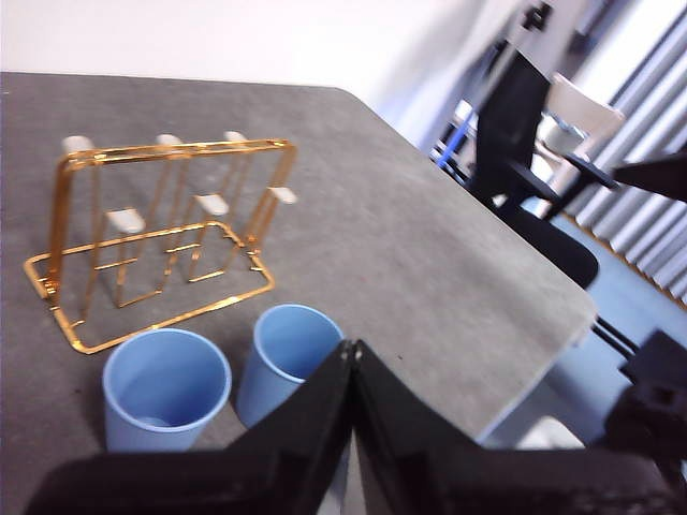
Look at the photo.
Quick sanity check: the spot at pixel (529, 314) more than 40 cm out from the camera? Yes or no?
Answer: Yes.
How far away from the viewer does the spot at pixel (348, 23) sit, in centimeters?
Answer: About 104.1 cm.
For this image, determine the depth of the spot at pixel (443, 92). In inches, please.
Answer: About 59.5 in.
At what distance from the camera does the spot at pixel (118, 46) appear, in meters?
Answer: About 0.760 m.
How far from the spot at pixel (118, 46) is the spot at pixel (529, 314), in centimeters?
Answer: About 77.7 cm.
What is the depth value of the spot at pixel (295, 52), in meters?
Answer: About 1.006 m.
